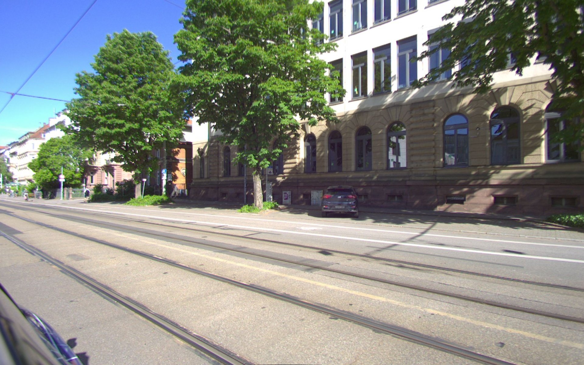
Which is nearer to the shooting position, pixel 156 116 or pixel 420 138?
pixel 420 138

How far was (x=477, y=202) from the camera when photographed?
15768mm

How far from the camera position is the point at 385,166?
1934cm

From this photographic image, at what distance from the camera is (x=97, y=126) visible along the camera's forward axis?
26454 millimetres

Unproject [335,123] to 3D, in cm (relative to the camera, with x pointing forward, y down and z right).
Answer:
(1849, -344, 291)

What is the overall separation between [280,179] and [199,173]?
13.3m

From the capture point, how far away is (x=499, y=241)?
8.28 meters

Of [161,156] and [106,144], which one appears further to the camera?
[161,156]

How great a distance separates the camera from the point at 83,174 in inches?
2019

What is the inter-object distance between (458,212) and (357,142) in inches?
322

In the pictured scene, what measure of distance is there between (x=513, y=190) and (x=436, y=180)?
347cm

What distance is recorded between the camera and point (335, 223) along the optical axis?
505 inches

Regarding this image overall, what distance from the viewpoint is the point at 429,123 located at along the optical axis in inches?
685

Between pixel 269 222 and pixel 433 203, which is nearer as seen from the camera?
pixel 269 222

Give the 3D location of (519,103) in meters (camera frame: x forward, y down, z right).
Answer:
(14.91, -3.70, 11.38)

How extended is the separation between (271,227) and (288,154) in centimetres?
1338

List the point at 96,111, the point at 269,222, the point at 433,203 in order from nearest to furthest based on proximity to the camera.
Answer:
the point at 269,222
the point at 433,203
the point at 96,111

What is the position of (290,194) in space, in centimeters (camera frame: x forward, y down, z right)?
(2357, 98, 23)

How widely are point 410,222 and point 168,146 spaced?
27.3m

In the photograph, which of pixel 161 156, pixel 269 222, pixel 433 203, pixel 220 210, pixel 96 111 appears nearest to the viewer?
pixel 269 222

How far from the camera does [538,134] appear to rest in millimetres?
14402

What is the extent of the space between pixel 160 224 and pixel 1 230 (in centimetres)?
530

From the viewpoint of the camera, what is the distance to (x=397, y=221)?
500 inches
